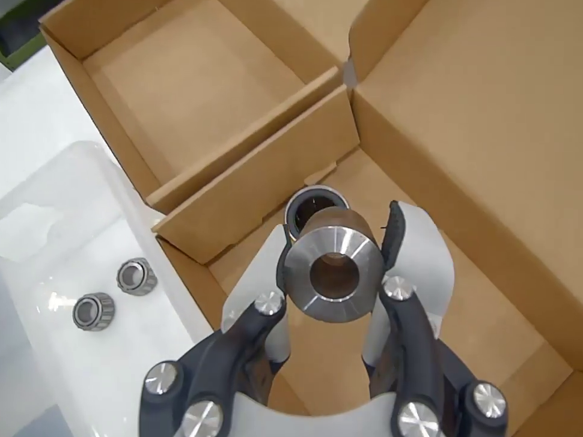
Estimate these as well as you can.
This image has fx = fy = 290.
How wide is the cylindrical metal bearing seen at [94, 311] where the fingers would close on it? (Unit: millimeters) Approx. 40mm.
